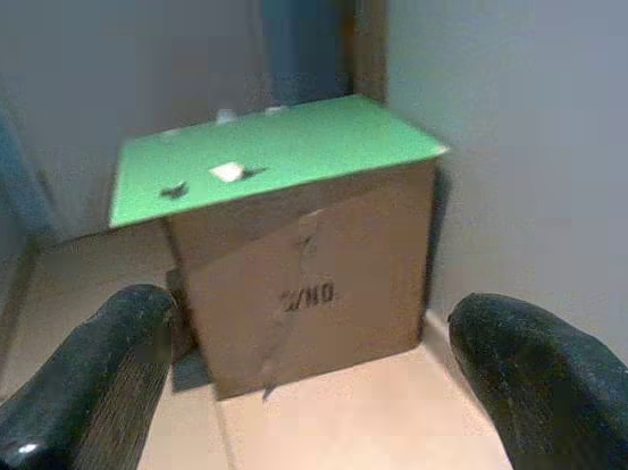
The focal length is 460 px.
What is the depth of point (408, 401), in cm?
95.6
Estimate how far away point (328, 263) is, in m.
0.872
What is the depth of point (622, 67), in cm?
49.4
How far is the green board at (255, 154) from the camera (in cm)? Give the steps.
Actual size ~ 57.4 cm
Edges: (116, 185), (403, 122)
Size in the image = sqrt((403 - 116)**2 + (185 - 122)**2) = 294 px
Distance = focal length * actual size / size in the image = 460 * 57.4 / 294 = 89.8 cm
